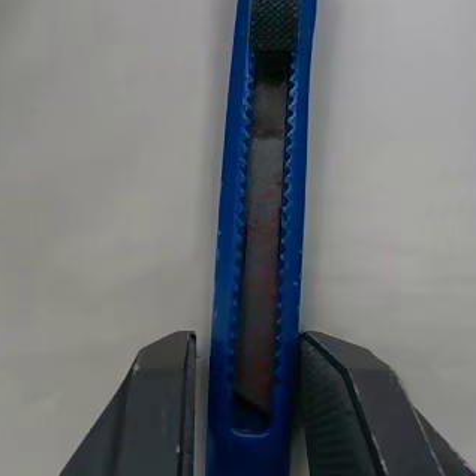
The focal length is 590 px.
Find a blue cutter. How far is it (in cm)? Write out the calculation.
Position in the image: (261, 220)
Opposite edges: (219, 227), (303, 231)
Size in the image = √((303 - 219)² + (231 - 227)²) = 84 px
True size ≈ 1.4 cm
Depth = focal length × true size / size in the image = 590 × 1.4 / 84 = 9.8 cm
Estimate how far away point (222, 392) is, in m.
0.097
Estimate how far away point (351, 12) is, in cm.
10.6
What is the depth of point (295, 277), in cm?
9.7
